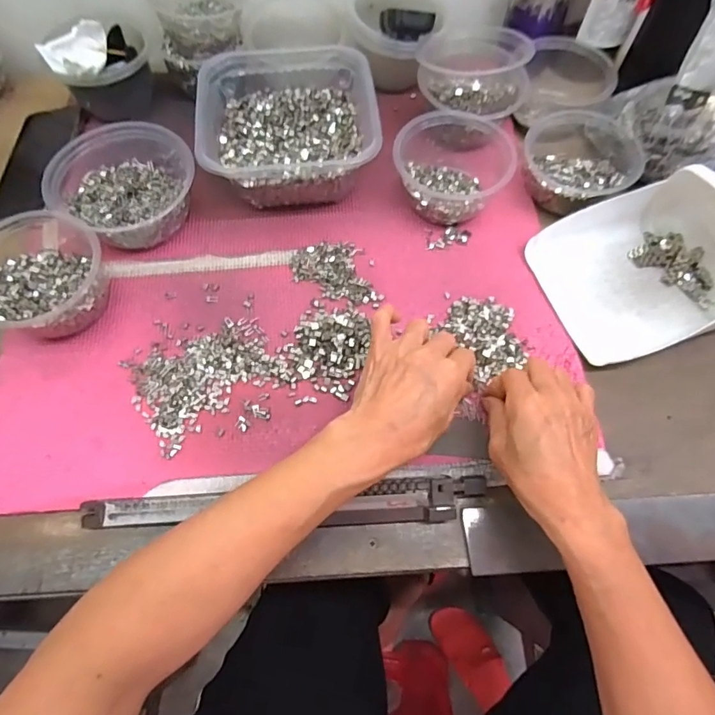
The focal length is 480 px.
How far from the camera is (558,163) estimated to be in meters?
0.529

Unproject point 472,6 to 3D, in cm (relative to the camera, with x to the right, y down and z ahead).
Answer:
(14.5, -44.4, 60.3)

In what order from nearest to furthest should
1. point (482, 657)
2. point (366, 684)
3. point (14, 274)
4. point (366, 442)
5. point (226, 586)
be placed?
point (226, 586)
point (366, 442)
point (14, 274)
point (366, 684)
point (482, 657)

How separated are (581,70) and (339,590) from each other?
0.711m

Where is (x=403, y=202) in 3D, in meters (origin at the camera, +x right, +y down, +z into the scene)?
(0.049, -0.164, 0.502)

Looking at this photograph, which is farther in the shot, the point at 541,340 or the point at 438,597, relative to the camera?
the point at 438,597

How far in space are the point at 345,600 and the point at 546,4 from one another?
73.1 centimetres

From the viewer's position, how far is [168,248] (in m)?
0.481

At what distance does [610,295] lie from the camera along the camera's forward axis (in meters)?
0.465

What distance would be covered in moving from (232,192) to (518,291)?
310 millimetres

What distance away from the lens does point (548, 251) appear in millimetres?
475

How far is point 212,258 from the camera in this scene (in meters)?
0.480

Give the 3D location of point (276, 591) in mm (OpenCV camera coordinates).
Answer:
(-96, 279, 569)

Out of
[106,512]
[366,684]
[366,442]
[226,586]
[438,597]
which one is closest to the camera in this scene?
[226,586]

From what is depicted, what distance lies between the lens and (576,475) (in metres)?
0.317

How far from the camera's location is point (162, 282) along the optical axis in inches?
18.26

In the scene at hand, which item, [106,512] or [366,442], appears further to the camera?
[106,512]

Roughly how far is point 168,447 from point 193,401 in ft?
0.139

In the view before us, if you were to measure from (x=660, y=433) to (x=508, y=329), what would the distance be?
15.6 centimetres

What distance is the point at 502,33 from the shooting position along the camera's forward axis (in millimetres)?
514

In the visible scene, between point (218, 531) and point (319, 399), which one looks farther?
point (319, 399)

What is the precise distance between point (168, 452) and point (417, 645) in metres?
0.747

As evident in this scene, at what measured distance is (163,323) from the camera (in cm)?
44.5
